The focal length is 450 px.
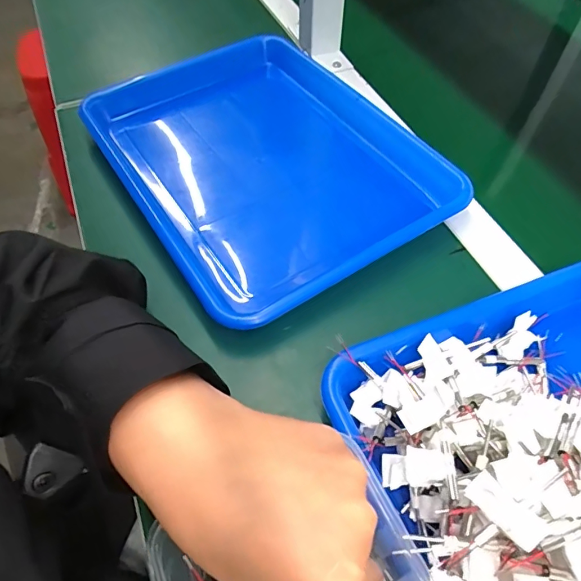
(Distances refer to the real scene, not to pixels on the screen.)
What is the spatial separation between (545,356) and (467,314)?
60 millimetres

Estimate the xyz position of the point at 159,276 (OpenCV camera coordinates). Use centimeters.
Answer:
(-13.2, -1.4, 44.7)

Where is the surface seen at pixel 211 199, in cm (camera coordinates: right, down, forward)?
(-7.2, -8.4, 40.8)

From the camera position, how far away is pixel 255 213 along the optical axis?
1.314 ft

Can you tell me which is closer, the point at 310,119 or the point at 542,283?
the point at 542,283

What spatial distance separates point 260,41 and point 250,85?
0.06 meters

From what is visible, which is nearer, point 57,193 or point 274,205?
point 274,205

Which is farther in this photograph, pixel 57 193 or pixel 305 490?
pixel 57 193

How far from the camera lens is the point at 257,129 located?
1.535 feet

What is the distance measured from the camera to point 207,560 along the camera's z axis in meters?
0.18

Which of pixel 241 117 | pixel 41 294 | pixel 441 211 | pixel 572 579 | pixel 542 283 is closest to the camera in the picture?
pixel 572 579

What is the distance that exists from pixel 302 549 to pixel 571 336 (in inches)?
10.14

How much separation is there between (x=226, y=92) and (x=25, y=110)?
1.48 m

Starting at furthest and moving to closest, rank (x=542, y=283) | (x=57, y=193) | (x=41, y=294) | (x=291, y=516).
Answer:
(x=57, y=193)
(x=542, y=283)
(x=41, y=294)
(x=291, y=516)

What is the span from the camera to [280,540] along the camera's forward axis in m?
0.17

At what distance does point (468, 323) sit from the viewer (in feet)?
1.01

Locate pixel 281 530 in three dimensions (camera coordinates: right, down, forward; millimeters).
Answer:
(-3, 90, 167)

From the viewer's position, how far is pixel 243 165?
16.80 inches

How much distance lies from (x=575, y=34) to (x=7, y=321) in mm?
863

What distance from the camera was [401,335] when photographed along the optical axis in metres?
0.30

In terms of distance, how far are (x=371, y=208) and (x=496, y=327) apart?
0.17 meters

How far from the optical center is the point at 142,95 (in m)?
0.47

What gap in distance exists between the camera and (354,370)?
0.963ft
